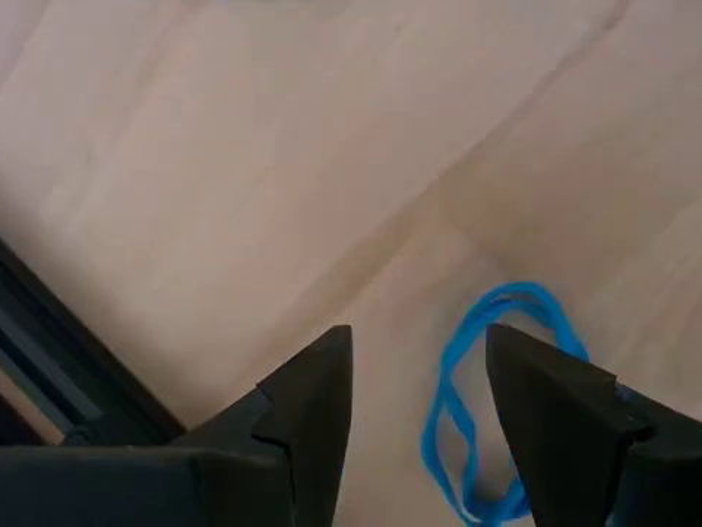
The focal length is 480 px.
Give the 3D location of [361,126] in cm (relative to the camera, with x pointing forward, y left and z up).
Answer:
(13.9, -0.3, 4.0)

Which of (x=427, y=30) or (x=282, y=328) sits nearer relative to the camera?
(x=427, y=30)

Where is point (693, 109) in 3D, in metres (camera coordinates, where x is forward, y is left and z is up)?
(0.115, -0.087, 0.039)

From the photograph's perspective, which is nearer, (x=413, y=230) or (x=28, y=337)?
(x=413, y=230)

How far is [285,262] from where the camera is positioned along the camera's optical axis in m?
0.152

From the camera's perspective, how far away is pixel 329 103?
14.0cm

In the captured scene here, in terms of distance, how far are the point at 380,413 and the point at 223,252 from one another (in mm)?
73

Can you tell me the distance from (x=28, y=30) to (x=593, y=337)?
20.5 centimetres

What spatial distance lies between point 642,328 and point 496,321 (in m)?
0.039

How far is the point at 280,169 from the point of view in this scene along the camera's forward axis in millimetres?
147

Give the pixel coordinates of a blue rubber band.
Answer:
(515, 290)

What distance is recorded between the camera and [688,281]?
12.2 cm

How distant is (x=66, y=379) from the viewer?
0.158m

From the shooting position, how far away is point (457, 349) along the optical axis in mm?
141

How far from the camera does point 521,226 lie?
0.131m

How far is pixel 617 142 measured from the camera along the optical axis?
0.121 m

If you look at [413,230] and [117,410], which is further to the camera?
[117,410]

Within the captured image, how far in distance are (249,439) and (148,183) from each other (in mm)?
126
